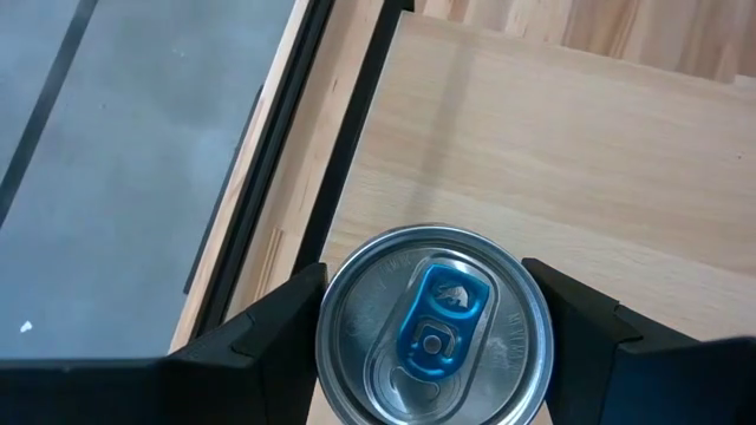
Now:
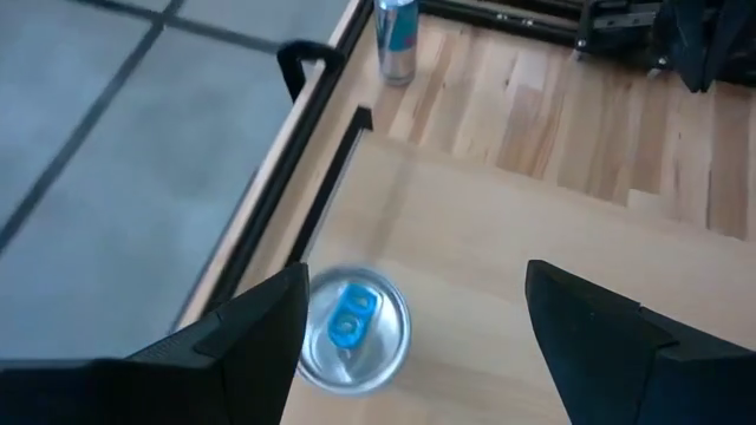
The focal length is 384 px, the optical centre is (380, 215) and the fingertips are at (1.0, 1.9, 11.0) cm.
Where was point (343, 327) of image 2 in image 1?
[424, 346]
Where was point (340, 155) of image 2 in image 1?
[377, 46]
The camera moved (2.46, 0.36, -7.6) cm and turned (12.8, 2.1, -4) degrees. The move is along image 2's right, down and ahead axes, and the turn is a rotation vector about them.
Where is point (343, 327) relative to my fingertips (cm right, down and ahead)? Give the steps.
In image 1: (424, 346)
Lens distortion: small
Corrected for the turn = (424, 346) rotated by (-12.8, -2.1, 4) degrees = (400, 454)
Shift in y = 454 - 327 = 127 px
Pixels from centre = 454 - 215 = 239 px
Depth = (focal length · move down - pixels from centre · move ahead) / shift = (384 · 0.36 - 239 · (-7.6)) / 127 = (138.24 - (-1816.4)) / 127 = 1954.64 / 127 = 15.4 cm
Right of the camera = (x - centre x) · depth / focal length = (343 - 380) · 15.4 / 384 = -1.5 cm
Down from the camera = (y - centre y) · depth / focal length = (327 - 215) · 15.4 / 384 = 4.5 cm
From the fingertips = (right, down, depth) - fingertips = (-1.5, 4.5, 15.4) - (1.0, 1.9, 11.0) = (-2.5, 2.6, 4.4) cm
Is that point where the fingertips would close? no
